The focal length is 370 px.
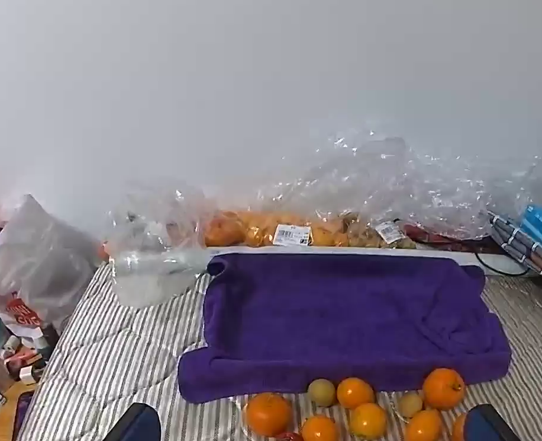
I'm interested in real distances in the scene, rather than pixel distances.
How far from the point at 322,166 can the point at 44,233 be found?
0.495 m

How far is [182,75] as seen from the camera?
1.904ft

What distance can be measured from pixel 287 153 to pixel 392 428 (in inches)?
18.84

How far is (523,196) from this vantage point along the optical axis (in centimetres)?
62.0

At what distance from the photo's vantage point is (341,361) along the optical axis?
1.041 feet

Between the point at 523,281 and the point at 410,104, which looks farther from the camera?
the point at 410,104

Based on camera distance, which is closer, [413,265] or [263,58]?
[413,265]

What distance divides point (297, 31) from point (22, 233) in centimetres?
55.1

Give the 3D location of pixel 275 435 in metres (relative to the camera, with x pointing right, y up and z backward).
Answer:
(0.000, -0.184, -0.275)

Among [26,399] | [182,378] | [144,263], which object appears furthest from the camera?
[26,399]

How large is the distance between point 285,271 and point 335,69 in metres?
0.355

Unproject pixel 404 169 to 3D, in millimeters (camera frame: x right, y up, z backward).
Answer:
(231, 98, -613)

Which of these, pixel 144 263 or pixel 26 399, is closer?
pixel 144 263

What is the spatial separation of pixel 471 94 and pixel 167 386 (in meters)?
0.689

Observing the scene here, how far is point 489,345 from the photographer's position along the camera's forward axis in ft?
1.141

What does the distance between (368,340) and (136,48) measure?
1.921 ft

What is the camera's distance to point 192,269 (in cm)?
46.7

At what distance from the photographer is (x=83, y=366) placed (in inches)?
14.35

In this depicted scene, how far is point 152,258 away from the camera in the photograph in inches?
17.62

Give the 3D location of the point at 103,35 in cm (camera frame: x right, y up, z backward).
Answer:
(-29.8, 34.0, -53.7)

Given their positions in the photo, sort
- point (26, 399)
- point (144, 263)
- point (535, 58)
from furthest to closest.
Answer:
point (535, 58)
point (26, 399)
point (144, 263)

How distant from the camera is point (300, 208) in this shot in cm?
62.0

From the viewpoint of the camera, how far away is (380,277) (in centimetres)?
49.3
